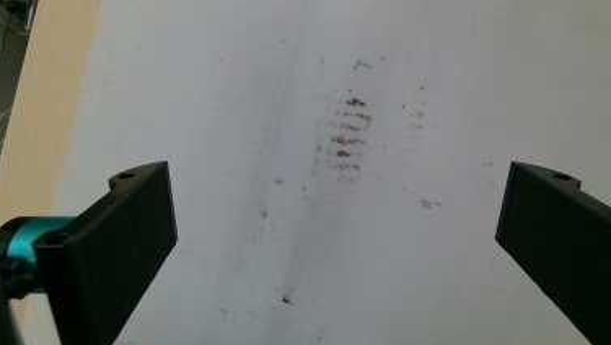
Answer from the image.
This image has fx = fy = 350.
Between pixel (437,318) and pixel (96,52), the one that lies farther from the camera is pixel (96,52).
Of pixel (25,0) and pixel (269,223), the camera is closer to pixel (269,223).
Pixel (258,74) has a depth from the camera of 0.316 m.
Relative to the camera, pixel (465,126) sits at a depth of 0.290 m.
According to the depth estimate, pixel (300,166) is 0.308 m from the camera.
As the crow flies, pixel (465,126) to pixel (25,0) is 1.289 m.
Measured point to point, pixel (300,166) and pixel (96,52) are 0.230 m apart.
